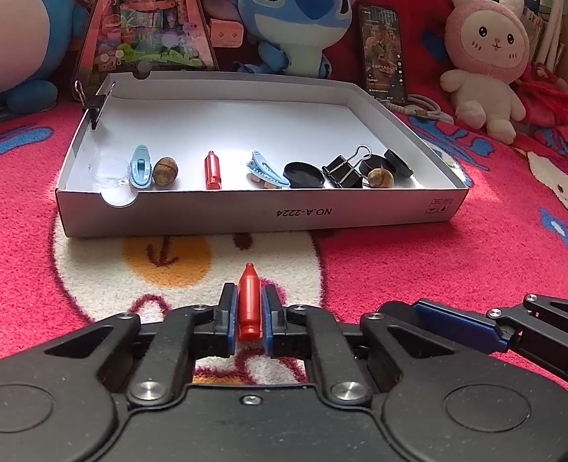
camera distance difference the point at (176, 149) vs the point at (191, 248): 2.9 in
range to the point at (155, 228): 7.3 in
the point at (320, 206) distance from viewpoint: 8.3 in
range to the point at (65, 368): 2.3 in
the point at (282, 132) depth from viewpoint: 12.7 in
the point at (321, 22) camera depth: 13.3 in
